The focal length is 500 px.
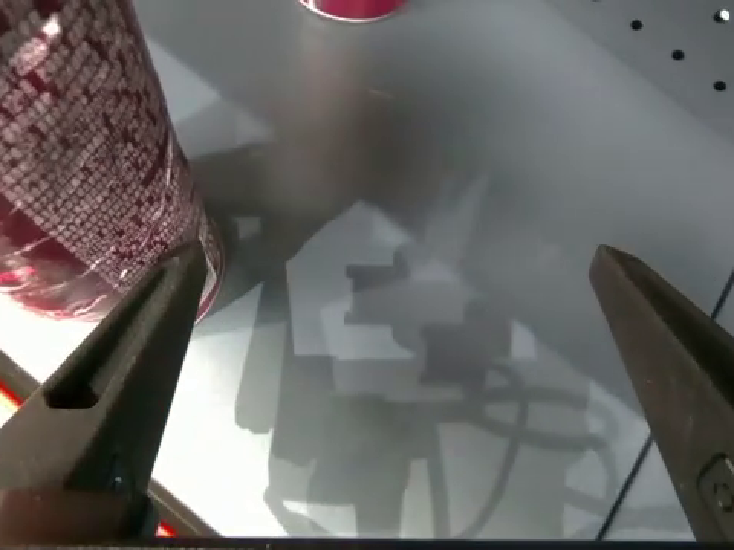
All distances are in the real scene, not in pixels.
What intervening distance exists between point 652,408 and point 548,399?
0.12 metres

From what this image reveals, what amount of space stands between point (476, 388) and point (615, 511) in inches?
3.02

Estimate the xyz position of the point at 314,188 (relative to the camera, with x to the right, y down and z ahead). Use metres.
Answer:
(-0.024, -0.039, 0.226)

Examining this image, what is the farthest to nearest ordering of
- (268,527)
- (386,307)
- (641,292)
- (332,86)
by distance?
(332,86)
(386,307)
(268,527)
(641,292)

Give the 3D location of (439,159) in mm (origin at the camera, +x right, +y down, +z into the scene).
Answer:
(35, -56, 243)

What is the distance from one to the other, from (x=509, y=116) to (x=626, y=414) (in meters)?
0.16

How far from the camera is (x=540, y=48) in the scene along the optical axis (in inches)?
11.00

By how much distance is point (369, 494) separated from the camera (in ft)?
0.63

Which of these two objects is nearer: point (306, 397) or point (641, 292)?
point (641, 292)

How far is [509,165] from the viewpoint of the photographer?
25.0 centimetres

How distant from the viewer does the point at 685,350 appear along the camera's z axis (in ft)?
0.28

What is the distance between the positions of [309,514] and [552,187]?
0.618 ft

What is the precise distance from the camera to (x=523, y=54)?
27.5 cm

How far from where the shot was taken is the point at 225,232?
0.698 feet

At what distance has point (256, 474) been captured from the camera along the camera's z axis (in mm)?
185

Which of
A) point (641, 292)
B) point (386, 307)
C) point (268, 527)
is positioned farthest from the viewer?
point (386, 307)

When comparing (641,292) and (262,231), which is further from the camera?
(262,231)

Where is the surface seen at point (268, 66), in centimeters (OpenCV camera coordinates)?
(-4.8, -10.2, 24.2)

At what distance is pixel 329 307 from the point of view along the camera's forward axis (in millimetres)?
210

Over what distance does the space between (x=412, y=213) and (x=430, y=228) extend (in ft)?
0.04

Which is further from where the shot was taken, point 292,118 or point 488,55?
point 488,55

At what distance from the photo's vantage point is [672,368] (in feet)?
0.30

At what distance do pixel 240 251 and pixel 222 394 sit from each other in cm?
5.9
